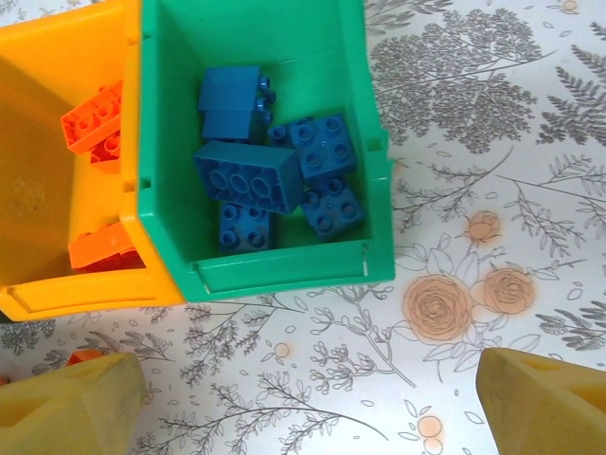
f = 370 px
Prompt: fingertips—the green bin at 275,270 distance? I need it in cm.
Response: Around 10.9 cm, I'd say.

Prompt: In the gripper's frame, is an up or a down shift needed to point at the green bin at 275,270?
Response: To aim directly at the green bin at 275,270, the end effector must shift, in its own frame, down.

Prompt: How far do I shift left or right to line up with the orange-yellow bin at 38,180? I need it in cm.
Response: 18.6 cm left to line up with the orange-yellow bin at 38,180.

